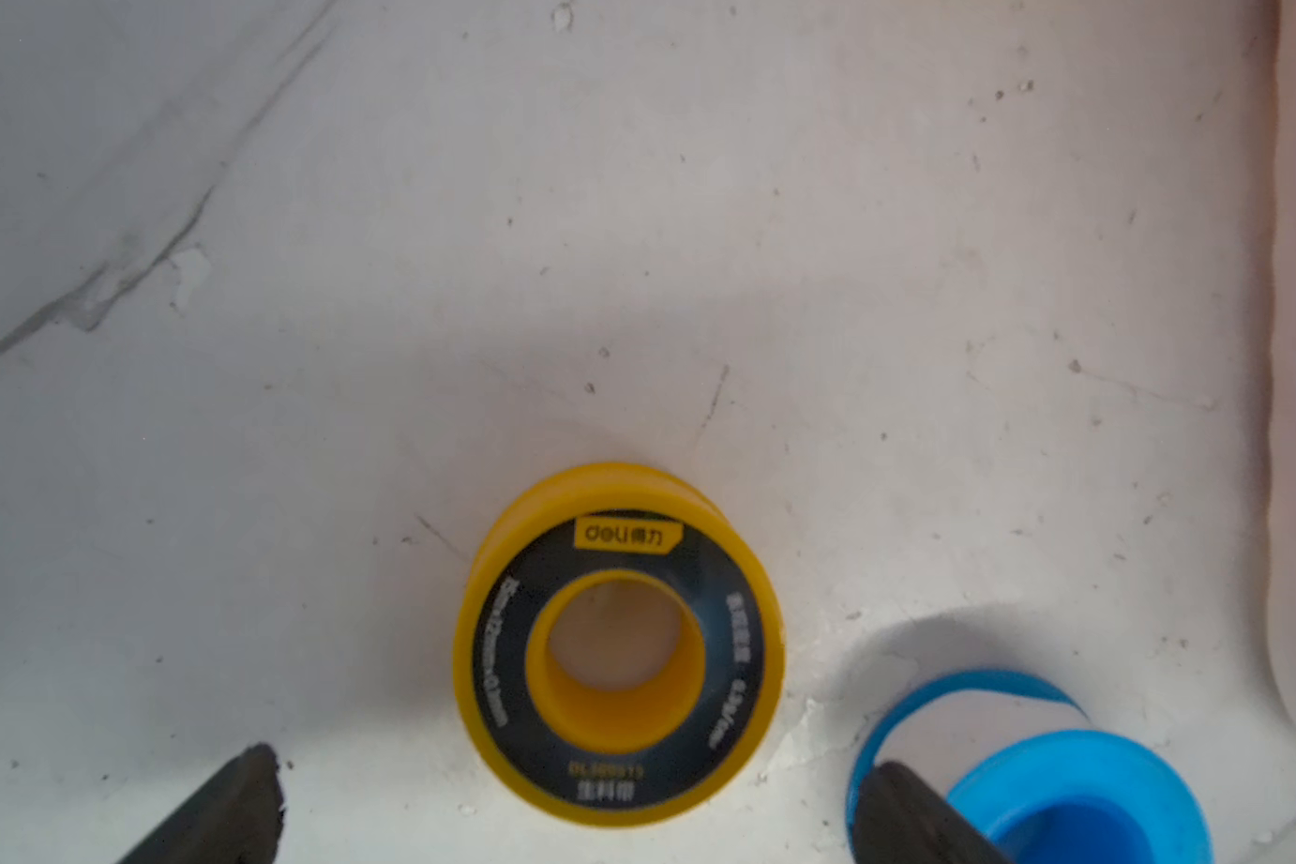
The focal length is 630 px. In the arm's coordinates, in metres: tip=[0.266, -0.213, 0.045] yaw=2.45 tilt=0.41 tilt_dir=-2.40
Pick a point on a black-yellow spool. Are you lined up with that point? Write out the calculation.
Black-yellow spool: pixel (617, 646)
Going straight down, the gripper lands at: (588, 761)
Error right in the image ≈ 0.006 m
Error up in the image ≈ 0.012 m
Image right, in the arm's axes = (cos(yaw), sin(yaw)) = (cos(2.45), sin(2.45)) = (-0.770, 0.638)
Image up, in the arm's axes = (-sin(yaw), cos(yaw)) = (-0.638, -0.770)
Move = error right * image right + error up * image up = 0.006 * (-0.770, 0.638) + 0.012 * (-0.638, -0.770) = (-0.012, -0.005) m
Goal = tip + move = (0.266, -0.213) + (-0.012, -0.005) = (0.254, -0.218) m
Distance to move = sqrt((-0.012)^2 + (-0.005)^2) = 0.013 m
Lined up (within 0.02 m)? 0.013 < 0.02, so yes
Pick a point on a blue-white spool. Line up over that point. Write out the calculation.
Blue-white spool: pixel (1089, 831)
Going straight down, the gripper lands at: (588, 761)
Error right in the image ≈ 0.093 m
Error up in the image ≈ -0.020 m
Image right, in the arm's axes = (cos(yaw), sin(yaw)) = (cos(2.45), sin(2.45)) = (-0.770, 0.638)
Image up, in the arm's axes = (-sin(yaw), cos(yaw)) = (-0.638, -0.770)
Move = error right * image right + error up * image up = 0.093 * (-0.770, 0.638) + (-0.020) * (-0.638, -0.770) = (-0.059, 0.075) m
Goal = tip + move = (0.266, -0.213) + (-0.059, 0.075) = (0.207, -0.138) m
Distance to move = sqrt((-0.059)^2 + 0.075^2) = 0.095 m
Lined up before moving (within 0.02 m)? 0.095 >= 0.02, so no
